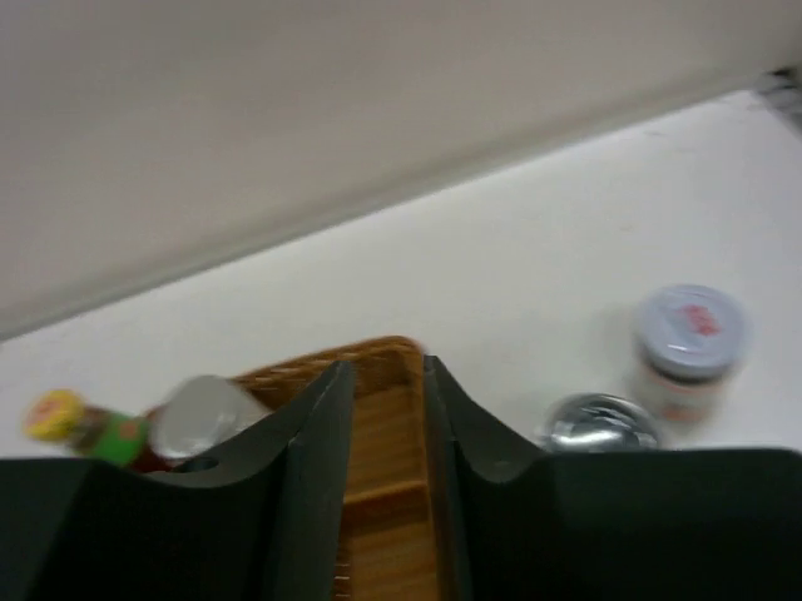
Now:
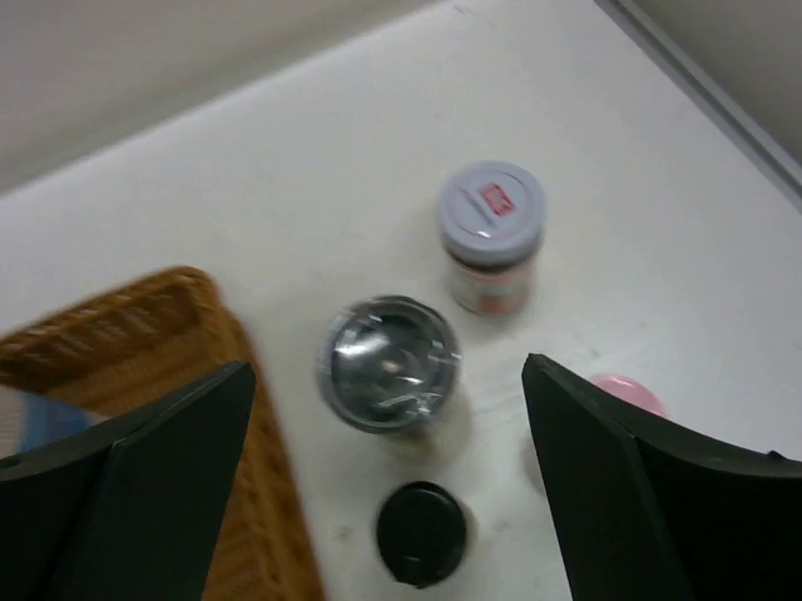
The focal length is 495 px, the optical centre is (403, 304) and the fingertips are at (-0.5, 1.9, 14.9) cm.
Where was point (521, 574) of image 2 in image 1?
out of view
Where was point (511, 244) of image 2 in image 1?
[709, 363]
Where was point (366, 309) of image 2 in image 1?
[580, 403]
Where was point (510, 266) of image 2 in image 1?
[702, 381]
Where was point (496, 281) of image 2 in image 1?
[687, 392]
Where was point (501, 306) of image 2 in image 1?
[684, 415]
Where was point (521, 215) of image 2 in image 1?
[723, 339]
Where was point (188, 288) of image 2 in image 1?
[402, 355]
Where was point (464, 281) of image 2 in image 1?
[652, 385]
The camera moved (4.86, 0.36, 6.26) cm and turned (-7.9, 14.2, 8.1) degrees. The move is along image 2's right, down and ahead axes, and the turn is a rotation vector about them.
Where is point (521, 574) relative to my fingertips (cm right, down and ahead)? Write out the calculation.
In image 1: out of view, so can't triangulate
Estimated depth: about 28.5 cm
Right of the camera: about 6.9 cm
Down from the camera: about 15.7 cm
From the fingertips = (right, down, depth) - fingertips = (6.9, 15.7, 28.5) - (-0.5, 1.9, 14.9) = (7.4, 13.8, 13.6) cm
Would the fingertips close on that exact spot? no
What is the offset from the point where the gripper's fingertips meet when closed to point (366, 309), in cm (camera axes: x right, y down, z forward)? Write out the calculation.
In image 1: (580, 403)
Lens distortion: small
With the camera's turn undone = (580, 403) rotated by (7.9, -14.2, -8.1) degrees = (456, 314)
Disparity in x = 456 - 366 = 90 px
Pixels from centre = 456 - 403 = 53 px
Depth = (focal length * move right - pixels from centre * move ahead) / disparity = (495 * 4.86 - 53 * 6.26) / 90 = (2405.7 - 331.78) / 90 = 2073.92 / 90 = 23.0 cm
Right of the camera = (x - centre x) * depth / focal length = (366 - 403) * 23.0 / 495 = -1.7 cm
Down from the camera = (y - centre y) * depth / focal length = (309 - 304) * 23.0 / 495 = 0.2 cm
From the fingertips = (right, down, depth) - fingertips = (-1.7, 0.2, 23.0) - (-0.5, 1.9, 14.9) = (-1.2, -1.7, 8.1) cm
Would the fingertips close on that exact spot? no
